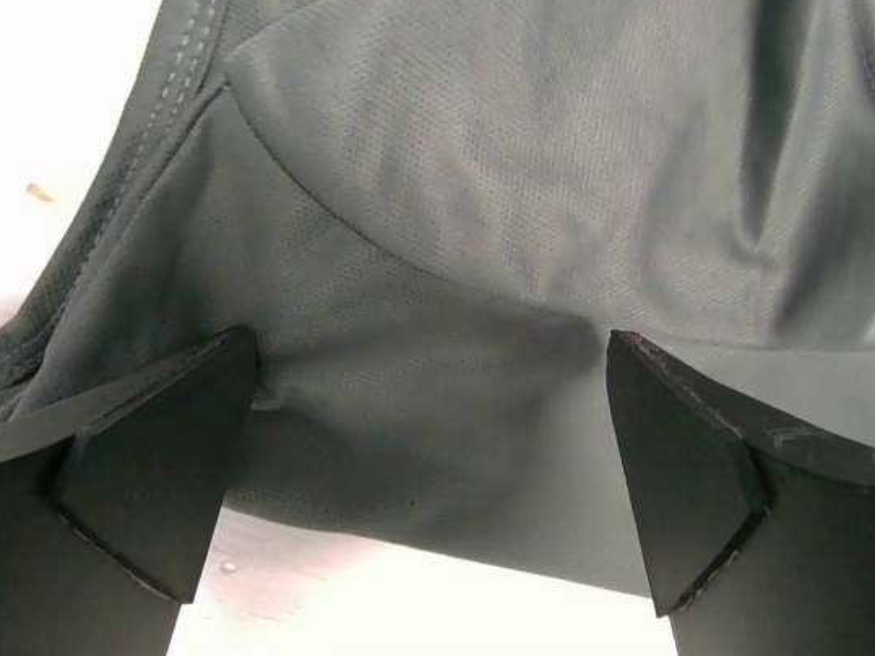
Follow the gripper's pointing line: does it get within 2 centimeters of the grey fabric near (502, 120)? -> No.
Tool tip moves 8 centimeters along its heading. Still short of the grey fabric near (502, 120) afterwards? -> No.
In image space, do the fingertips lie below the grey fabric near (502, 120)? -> Yes.
